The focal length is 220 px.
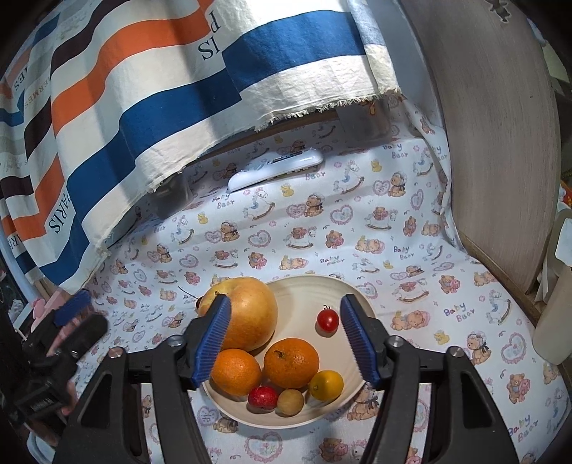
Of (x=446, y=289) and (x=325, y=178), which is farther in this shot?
(x=325, y=178)

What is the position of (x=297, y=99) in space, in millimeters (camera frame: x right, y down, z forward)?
(12, -147, 195)

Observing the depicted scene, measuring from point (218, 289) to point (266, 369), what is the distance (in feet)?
0.334

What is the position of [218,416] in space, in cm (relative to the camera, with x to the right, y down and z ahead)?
(-7.0, 18.2, 16.5)

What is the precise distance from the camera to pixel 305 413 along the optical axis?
145 millimetres

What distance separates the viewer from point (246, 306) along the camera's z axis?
0.198m

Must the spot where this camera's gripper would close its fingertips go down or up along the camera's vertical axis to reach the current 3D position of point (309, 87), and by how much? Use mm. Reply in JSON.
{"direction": "up", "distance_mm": 195}

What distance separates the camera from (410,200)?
29.7 cm

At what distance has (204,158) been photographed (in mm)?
414

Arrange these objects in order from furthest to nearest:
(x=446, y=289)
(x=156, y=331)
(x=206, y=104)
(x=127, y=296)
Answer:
(x=127, y=296) > (x=156, y=331) > (x=206, y=104) > (x=446, y=289)

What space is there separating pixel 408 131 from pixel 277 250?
30.2 cm

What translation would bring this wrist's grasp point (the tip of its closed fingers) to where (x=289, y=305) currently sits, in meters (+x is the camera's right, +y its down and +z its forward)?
(0.003, 0.047, 0.144)

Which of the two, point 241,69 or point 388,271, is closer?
point 241,69

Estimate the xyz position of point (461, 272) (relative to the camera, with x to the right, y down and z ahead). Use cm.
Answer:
(23.7, 4.3, 22.4)

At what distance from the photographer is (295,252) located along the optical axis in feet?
1.187

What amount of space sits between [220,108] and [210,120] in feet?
0.088

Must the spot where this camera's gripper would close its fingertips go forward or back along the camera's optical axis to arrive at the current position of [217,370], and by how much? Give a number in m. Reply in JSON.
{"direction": "forward", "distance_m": 0.041}

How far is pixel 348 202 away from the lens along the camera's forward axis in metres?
0.314

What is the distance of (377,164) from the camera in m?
0.280

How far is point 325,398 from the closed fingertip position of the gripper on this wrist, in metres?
0.099

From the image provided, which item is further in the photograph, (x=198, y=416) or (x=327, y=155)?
(x=327, y=155)

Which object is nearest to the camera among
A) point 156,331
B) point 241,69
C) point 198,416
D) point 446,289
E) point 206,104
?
point 198,416

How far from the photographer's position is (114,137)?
217mm

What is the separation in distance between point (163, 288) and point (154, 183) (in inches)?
9.85

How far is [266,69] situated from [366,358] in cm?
25.7

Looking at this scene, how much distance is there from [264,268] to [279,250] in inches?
1.65

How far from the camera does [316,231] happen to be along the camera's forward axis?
342 mm
